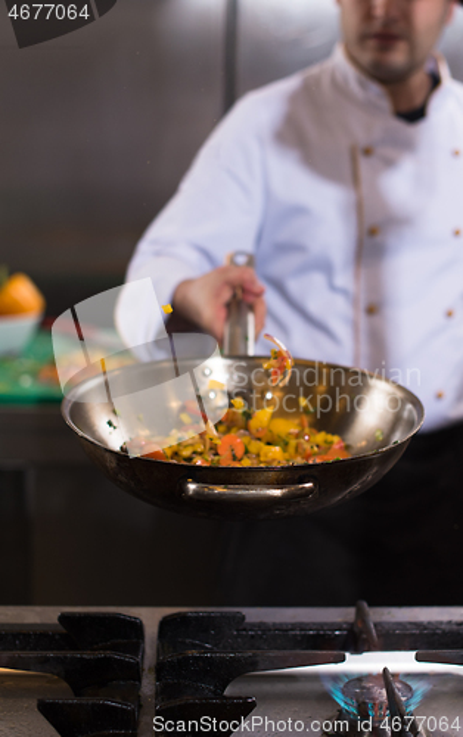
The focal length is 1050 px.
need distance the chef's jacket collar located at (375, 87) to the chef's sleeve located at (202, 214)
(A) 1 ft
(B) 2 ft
A
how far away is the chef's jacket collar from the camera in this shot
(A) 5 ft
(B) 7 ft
A
